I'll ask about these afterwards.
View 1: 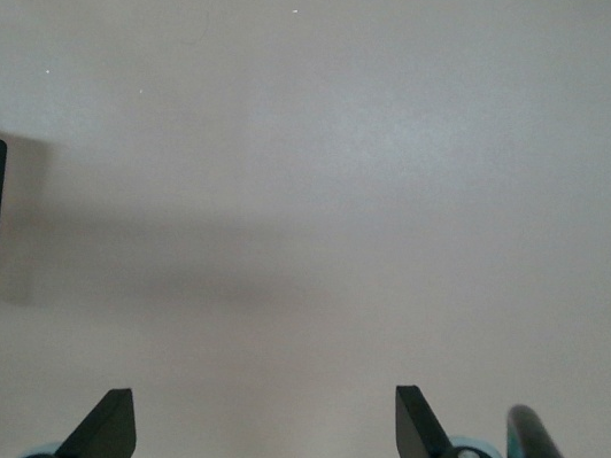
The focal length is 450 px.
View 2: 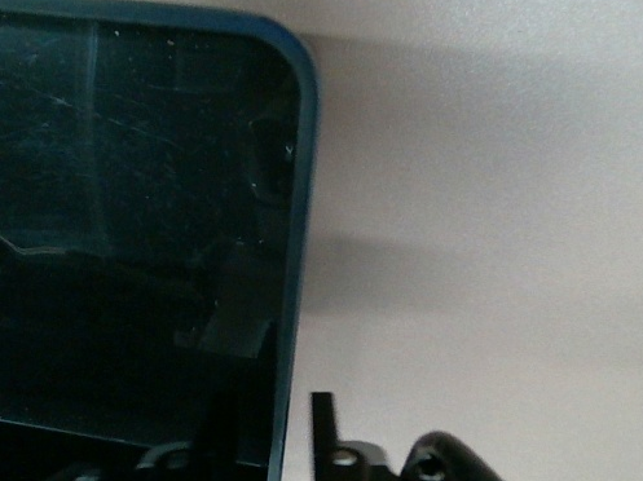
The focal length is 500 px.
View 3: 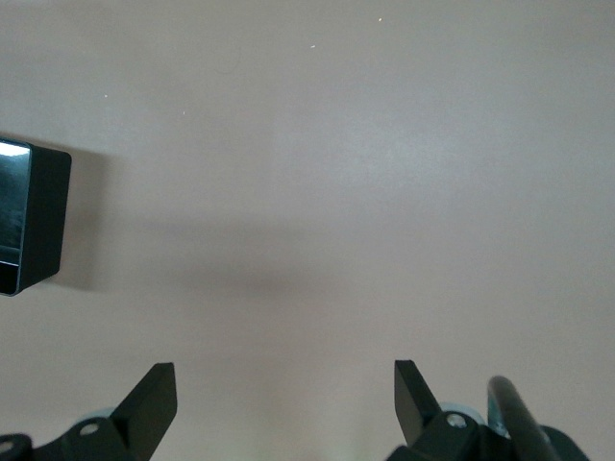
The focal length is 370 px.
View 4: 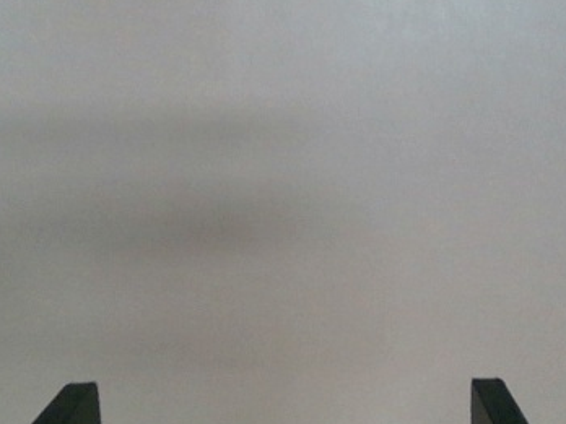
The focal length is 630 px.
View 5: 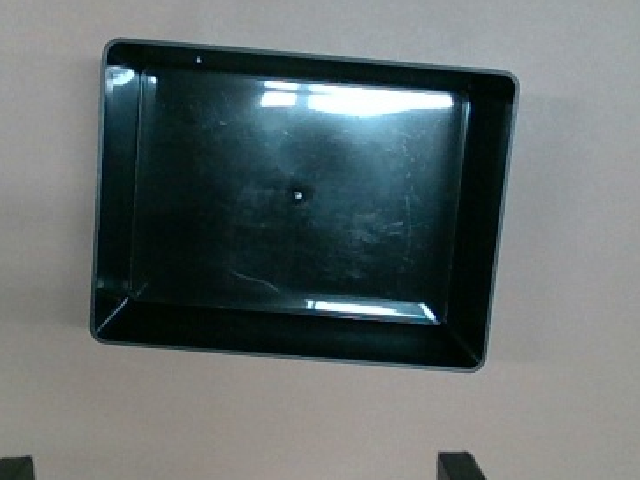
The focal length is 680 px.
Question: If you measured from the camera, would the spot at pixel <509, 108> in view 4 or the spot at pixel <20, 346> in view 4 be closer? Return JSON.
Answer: {"result": "spot at pixel <509, 108> in view 4"}

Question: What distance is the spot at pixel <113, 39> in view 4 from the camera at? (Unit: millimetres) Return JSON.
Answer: {"result_mm": 589}

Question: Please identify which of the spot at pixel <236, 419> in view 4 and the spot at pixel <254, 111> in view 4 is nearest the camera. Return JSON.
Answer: {"result": "spot at pixel <254, 111> in view 4"}

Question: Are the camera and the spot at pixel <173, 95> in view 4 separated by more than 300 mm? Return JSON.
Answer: {"result": true}

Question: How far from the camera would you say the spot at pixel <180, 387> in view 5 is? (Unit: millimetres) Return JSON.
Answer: {"result_mm": 661}

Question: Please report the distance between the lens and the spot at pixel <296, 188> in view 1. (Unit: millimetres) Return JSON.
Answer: {"result_mm": 633}

